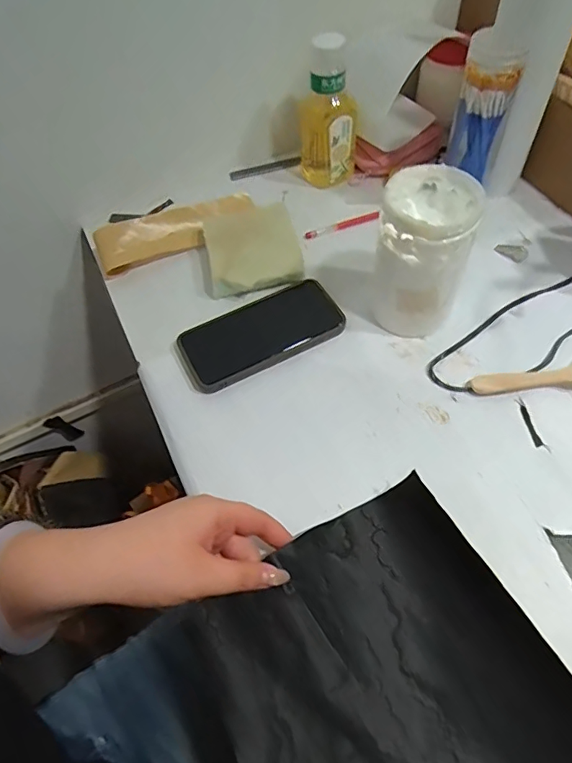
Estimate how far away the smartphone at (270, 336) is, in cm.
51.2
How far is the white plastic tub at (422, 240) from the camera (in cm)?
46.4
